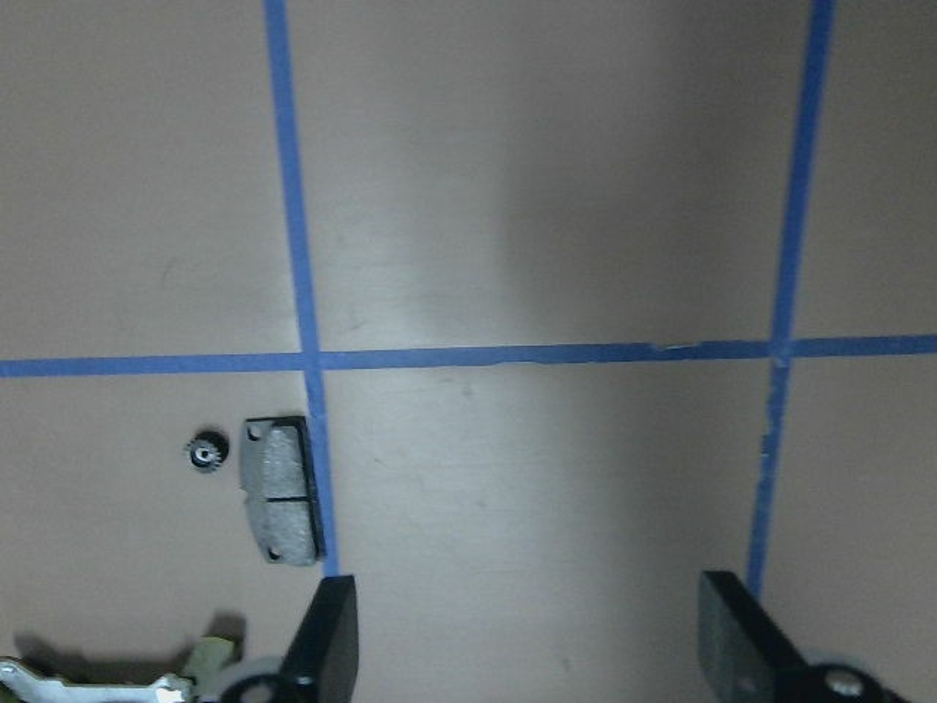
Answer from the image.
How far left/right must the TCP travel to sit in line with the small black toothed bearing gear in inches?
Left by 6.2 inches.
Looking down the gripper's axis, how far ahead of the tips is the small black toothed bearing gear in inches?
8.1 inches.
